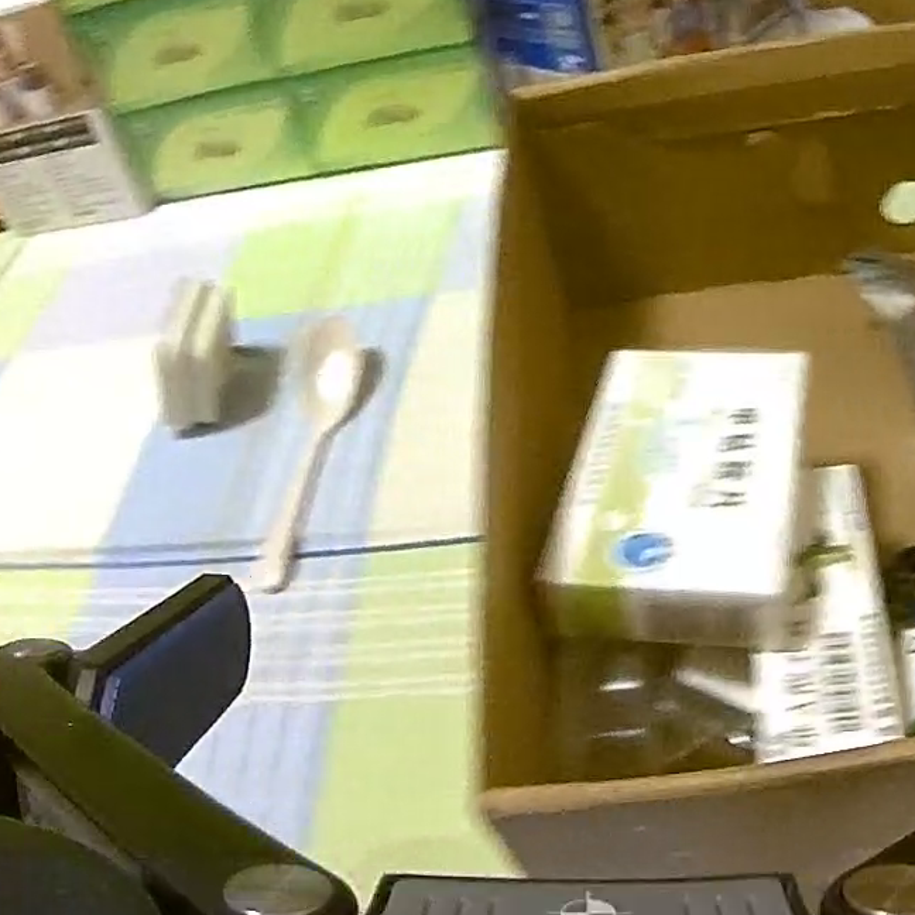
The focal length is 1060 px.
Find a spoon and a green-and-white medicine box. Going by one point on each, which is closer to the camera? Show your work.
Spoon: at (333, 360), depth: about 55.5 cm
Green-and-white medicine box: at (678, 533), depth: about 31.5 cm
Compare the depths: 31.5 < 55.5
Closer: green-and-white medicine box
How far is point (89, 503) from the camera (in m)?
0.51
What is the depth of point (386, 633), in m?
0.42
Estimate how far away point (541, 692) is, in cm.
28.9
